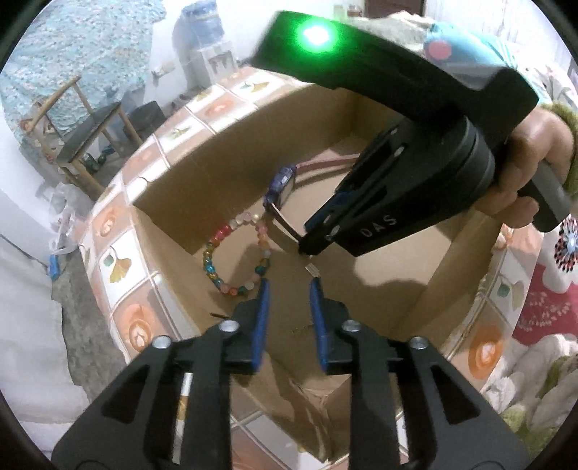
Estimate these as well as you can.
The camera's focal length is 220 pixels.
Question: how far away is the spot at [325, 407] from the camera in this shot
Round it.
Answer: approx. 14cm

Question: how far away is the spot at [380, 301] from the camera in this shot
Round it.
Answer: approx. 20cm

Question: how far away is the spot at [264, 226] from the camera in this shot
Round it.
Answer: approx. 24cm

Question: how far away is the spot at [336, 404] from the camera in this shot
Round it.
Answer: approx. 13cm

